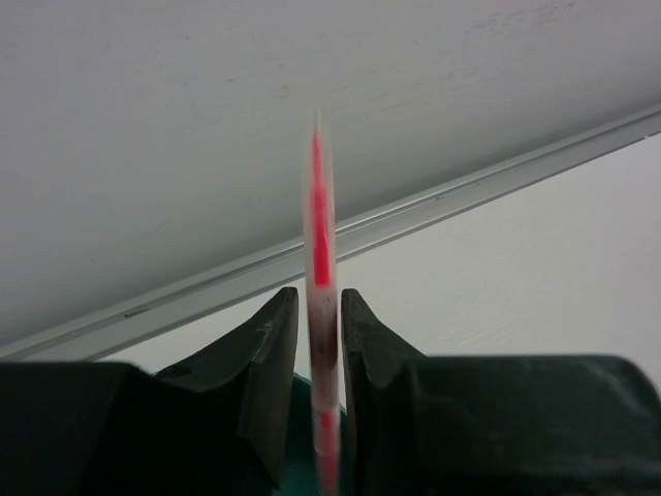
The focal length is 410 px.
depth of the spot at [485, 97]: 37.5 centimeters
camera-to-spot at [452, 126] distance: 38.4 centimeters
real distance the spot at [219, 216] to the spot at [612, 169]: 37.6 centimeters
the spot at [219, 216] depth (from camera): 33.9 centimeters
